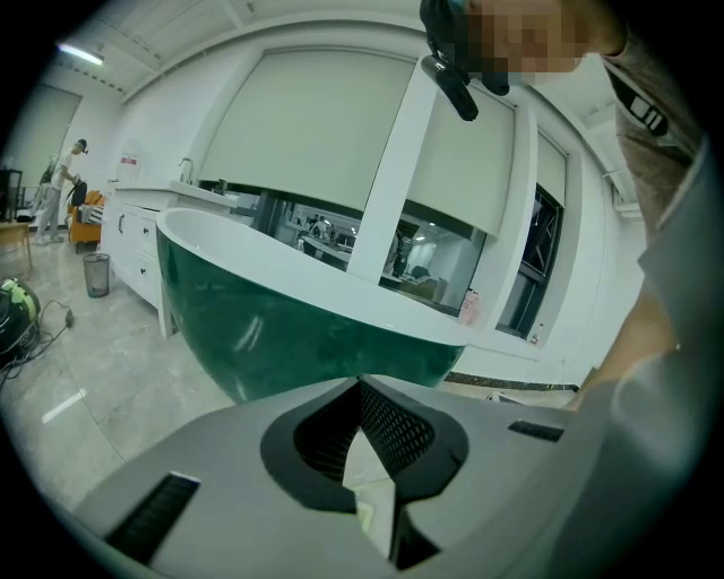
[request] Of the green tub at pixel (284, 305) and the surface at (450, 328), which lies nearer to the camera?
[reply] green tub at pixel (284, 305)
